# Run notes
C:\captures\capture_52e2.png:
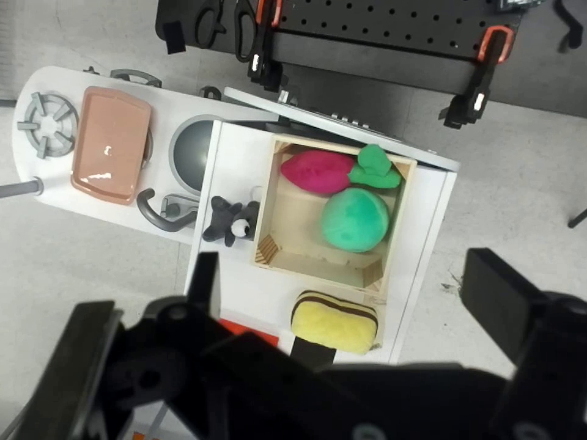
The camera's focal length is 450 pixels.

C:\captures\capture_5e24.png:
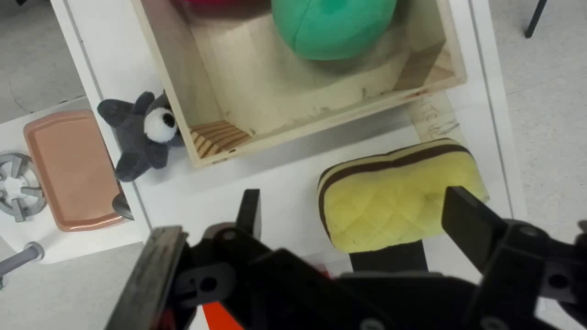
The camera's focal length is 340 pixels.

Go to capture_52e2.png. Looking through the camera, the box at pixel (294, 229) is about 49.8 centimetres away.
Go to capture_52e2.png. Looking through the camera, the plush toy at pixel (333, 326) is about 46.1 centimetres away.
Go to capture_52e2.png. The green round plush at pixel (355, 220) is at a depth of 41.9 centimetres.
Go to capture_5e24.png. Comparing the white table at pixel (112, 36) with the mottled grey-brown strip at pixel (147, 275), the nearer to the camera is the mottled grey-brown strip.
